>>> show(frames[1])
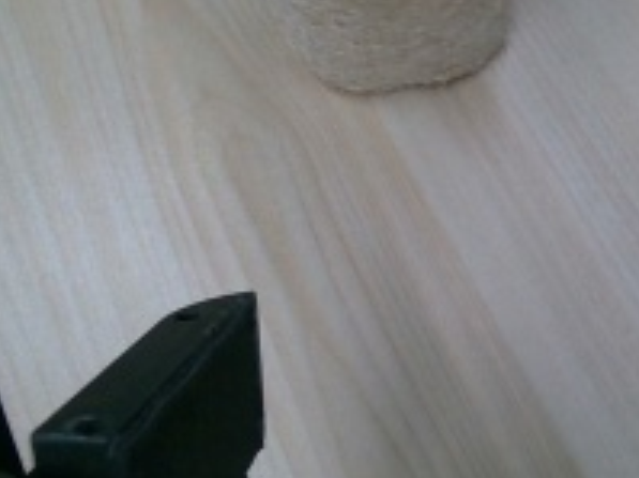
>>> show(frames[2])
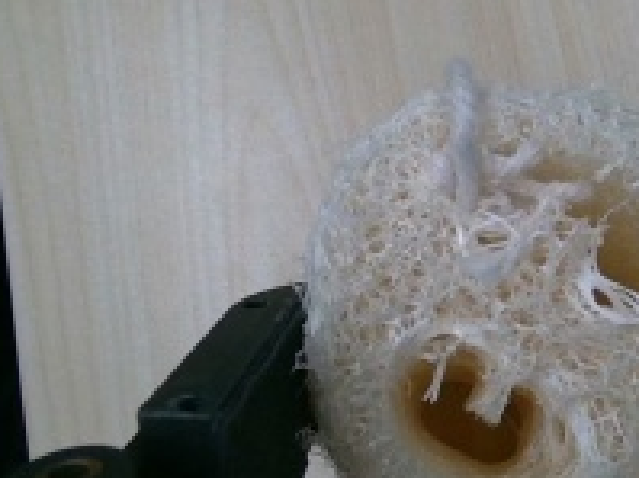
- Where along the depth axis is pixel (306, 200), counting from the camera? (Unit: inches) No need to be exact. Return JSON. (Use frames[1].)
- {"estimate_in": 7}
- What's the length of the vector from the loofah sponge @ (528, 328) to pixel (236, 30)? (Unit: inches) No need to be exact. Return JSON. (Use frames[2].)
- {"estimate_in": 6}
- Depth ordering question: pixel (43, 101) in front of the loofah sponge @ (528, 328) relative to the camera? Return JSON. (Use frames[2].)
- {"estimate": false}
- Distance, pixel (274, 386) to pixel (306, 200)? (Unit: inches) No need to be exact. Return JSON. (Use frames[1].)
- {"estimate_in": 2}
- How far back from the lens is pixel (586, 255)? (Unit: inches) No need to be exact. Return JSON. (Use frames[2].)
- {"estimate_in": 3}
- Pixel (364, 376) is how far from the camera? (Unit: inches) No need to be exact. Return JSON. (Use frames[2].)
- {"estimate_in": 3}
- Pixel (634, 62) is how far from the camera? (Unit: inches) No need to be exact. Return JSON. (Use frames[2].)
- {"estimate_in": 6}
